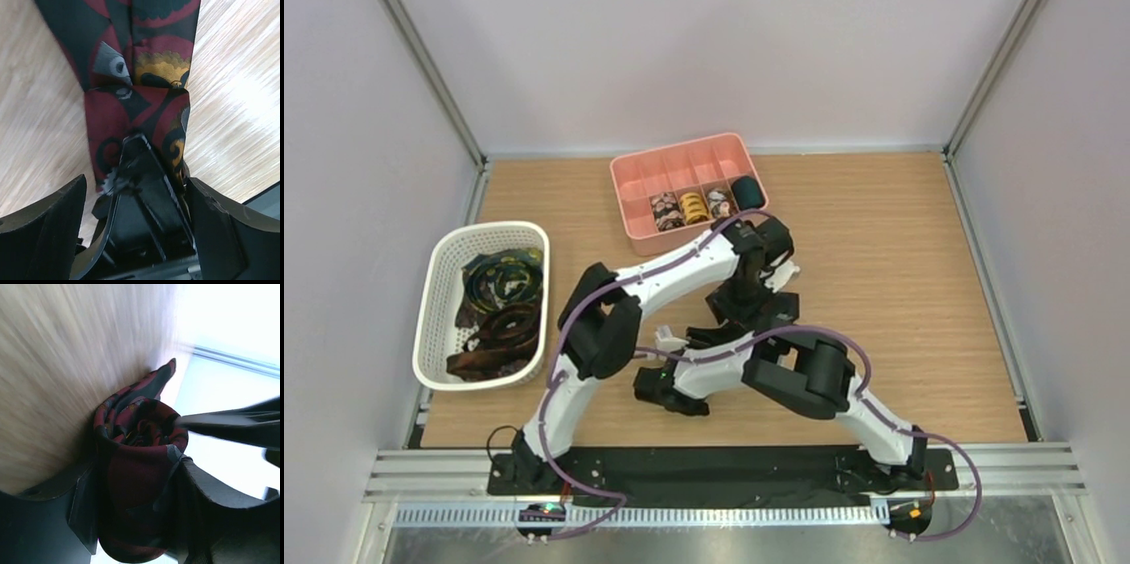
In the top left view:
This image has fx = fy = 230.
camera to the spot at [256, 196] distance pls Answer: 275 millimeters
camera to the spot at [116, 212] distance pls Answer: 145 millimeters
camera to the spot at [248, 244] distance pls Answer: 67 millimeters
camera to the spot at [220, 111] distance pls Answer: 186 millimeters
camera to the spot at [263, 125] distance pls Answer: 202 millimeters
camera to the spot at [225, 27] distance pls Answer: 139 millimeters
